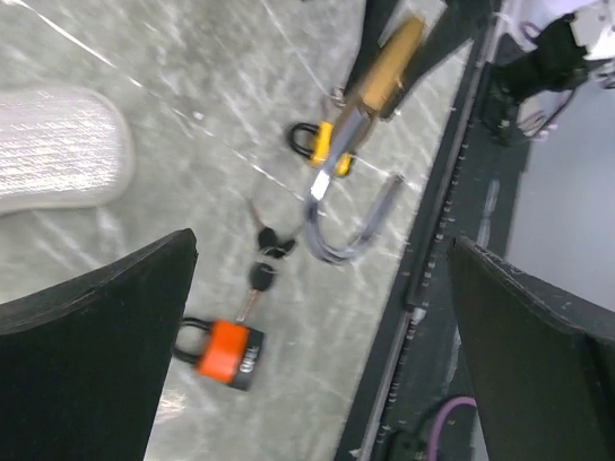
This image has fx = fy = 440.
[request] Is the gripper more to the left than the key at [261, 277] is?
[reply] Nope.
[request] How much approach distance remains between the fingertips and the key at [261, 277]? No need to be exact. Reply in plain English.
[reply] Still 10 centimetres.
